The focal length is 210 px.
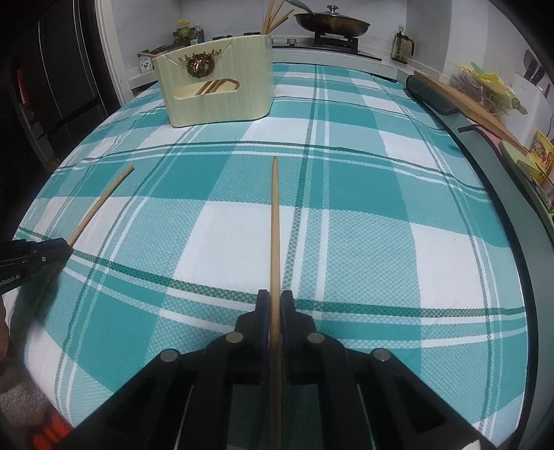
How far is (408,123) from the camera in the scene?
27.1cm

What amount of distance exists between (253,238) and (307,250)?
0.040m

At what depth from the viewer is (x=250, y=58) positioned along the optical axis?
18.8 centimetres

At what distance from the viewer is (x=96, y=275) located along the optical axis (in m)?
0.139

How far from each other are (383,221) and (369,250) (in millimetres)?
33

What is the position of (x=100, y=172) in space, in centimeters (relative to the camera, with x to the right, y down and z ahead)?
(-26.3, -10.2, 23.2)

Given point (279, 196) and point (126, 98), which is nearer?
point (279, 196)

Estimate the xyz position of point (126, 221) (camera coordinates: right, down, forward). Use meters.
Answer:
(-0.141, -0.017, 0.170)

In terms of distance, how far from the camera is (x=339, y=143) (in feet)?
0.736

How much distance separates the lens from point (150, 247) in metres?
0.154

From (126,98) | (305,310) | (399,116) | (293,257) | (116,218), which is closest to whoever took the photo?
(305,310)

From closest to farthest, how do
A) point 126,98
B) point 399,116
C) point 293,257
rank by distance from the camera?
point 293,257 → point 399,116 → point 126,98

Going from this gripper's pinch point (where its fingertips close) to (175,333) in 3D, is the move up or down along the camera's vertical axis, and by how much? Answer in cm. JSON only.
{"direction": "down", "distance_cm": 2.4}

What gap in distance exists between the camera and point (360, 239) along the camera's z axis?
0.151 meters

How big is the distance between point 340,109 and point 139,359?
39.5 centimetres

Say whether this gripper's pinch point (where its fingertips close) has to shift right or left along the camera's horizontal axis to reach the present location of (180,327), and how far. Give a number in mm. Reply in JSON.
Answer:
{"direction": "left", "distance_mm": 61}

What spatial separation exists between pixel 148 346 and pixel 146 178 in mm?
183

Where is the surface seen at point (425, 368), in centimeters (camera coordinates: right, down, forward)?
(9.9, 8.4, 9.3)

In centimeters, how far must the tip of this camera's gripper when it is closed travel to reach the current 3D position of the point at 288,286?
1.2

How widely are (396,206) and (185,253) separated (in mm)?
183

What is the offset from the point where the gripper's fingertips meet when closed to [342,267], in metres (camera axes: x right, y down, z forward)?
(0.046, -0.018, 0.010)

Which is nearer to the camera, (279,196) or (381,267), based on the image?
(381,267)

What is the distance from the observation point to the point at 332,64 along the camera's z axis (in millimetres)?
485

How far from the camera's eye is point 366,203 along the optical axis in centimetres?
17.0

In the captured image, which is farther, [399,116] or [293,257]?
[399,116]

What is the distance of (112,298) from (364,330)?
18.4 centimetres

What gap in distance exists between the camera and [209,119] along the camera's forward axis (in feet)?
0.870
